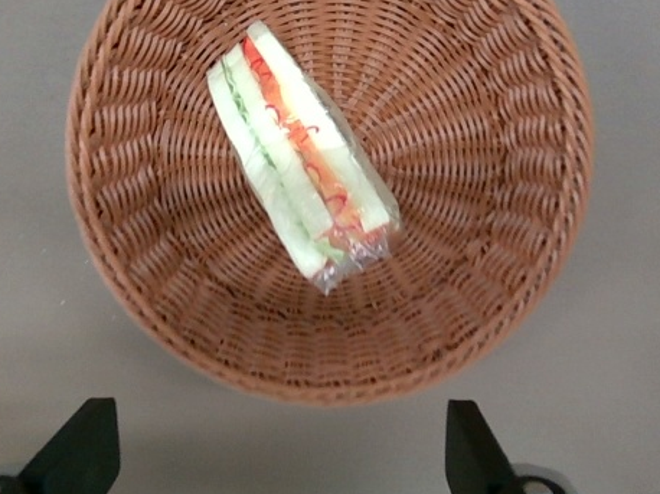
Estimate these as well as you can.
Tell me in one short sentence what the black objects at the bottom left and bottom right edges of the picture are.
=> They are the fingers of a gripper.
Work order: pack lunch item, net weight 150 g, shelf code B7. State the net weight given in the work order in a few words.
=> 150 g
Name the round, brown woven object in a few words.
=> A wicker basket
Q: distance between the sandwich at <299, 160> and the spot at pixel <336, 12> (centimetres)? A rough figure will do.
=> Close to 12 centimetres.
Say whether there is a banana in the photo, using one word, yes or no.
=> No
